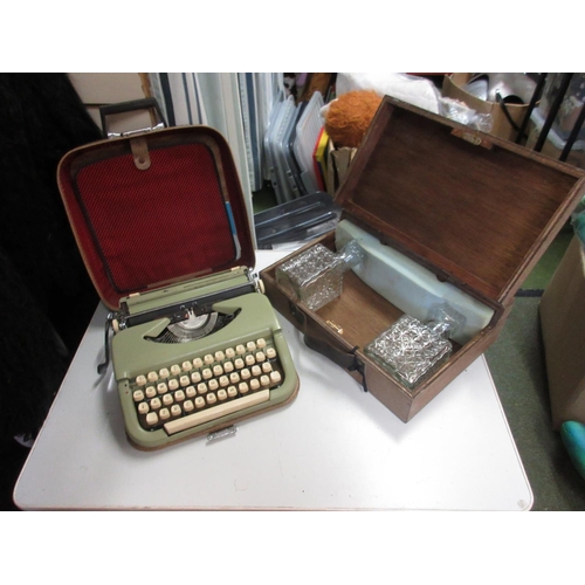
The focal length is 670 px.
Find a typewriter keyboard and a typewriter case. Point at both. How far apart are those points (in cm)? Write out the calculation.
Typewriter keyboard: pixel (206, 386), depth ≈ 94.1 cm
Typewriter case: pixel (160, 219), depth ≈ 103.1 cm
Gap in the image plane ≈ 25.8 cm
Depth gap = 103.1 - 94.1 = 9.0 cm
Straight-line distance = sqrt(gap in the image plane^2 + depth gap^2) = sqrt(25.8^2 + 9.0^2) = 27.3 cm
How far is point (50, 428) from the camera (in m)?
0.967
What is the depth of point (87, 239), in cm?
101.2
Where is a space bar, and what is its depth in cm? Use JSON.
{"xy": [215, 412], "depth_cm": 92.5}
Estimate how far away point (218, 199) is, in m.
1.049
